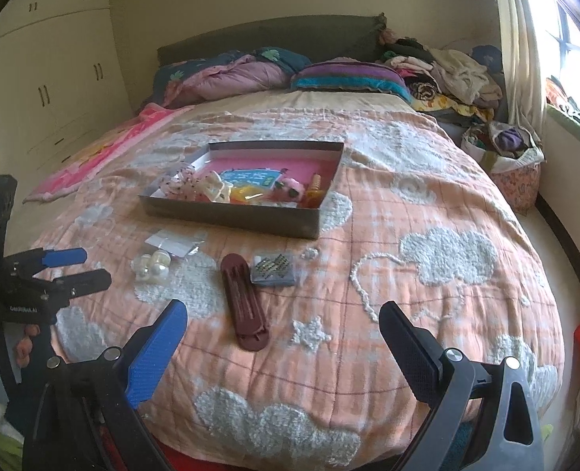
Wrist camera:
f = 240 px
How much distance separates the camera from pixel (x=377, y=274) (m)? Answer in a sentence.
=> The range from the camera to pixel (x=377, y=274) is 0.240 m.
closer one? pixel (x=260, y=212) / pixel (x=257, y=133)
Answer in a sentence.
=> Depth-wise, of pixel (x=260, y=212) and pixel (x=257, y=133), the nearer is pixel (x=260, y=212).
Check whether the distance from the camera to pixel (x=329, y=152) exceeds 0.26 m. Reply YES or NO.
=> YES
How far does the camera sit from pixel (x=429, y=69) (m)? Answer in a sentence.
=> Pixel (x=429, y=69) is at a depth of 1.141 m.
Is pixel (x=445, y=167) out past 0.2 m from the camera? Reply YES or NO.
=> YES
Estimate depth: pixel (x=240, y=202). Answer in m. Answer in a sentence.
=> Seen from the camera, pixel (x=240, y=202) lies at a depth of 0.330 m.
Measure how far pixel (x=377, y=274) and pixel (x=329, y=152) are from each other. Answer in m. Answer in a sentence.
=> As the crow flies, pixel (x=377, y=274) to pixel (x=329, y=152) is 0.272 m.
